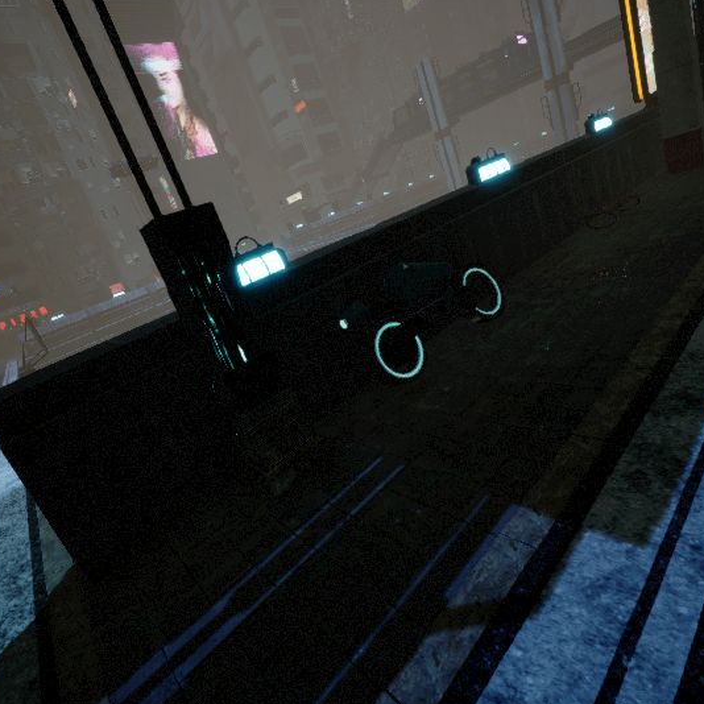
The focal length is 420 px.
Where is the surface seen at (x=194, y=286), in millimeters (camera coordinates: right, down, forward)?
(-1579, -666, 4148)

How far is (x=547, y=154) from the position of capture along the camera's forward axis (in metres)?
9.85

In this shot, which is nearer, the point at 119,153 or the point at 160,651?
the point at 160,651

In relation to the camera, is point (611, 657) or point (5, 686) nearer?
point (611, 657)

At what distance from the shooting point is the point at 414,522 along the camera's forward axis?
3.54 metres

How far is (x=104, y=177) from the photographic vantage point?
50.0 metres

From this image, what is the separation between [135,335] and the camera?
15.4 feet

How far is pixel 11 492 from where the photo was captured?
7281 mm

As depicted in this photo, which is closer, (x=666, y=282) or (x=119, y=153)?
(x=666, y=282)

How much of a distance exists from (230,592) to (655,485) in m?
3.32

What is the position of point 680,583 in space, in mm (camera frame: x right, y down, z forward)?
(1823, 1273, 2468)

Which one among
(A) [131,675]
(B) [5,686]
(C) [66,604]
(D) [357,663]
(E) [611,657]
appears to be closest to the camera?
(E) [611,657]

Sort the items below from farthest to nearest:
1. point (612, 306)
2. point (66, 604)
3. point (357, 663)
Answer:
point (612, 306) > point (66, 604) > point (357, 663)

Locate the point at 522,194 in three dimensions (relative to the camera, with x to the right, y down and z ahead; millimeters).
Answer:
(3598, -3359, 8835)

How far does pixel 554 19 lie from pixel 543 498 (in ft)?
166

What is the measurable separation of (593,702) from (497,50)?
182 ft

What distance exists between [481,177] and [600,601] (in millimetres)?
7490

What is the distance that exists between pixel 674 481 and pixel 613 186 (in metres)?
11.6

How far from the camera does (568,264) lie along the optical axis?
8340 mm

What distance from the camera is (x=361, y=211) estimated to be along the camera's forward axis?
199 ft

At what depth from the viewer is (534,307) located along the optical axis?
22.6ft

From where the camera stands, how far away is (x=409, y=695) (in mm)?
2390

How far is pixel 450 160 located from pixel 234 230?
101 ft
